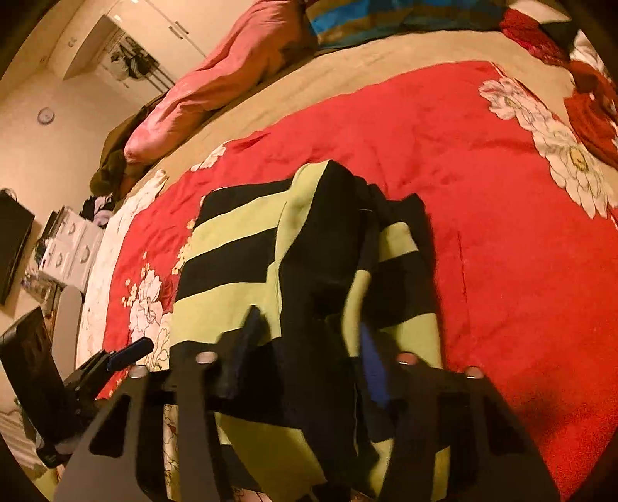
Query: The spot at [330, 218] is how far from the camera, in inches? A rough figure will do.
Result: 5 in
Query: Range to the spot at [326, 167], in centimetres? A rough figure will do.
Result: 13 cm
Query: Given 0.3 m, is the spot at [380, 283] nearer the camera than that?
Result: Yes
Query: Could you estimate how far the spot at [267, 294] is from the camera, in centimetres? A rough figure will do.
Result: 12 cm
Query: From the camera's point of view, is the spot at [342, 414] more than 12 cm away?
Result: No
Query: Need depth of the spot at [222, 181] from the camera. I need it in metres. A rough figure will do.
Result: 0.34 m
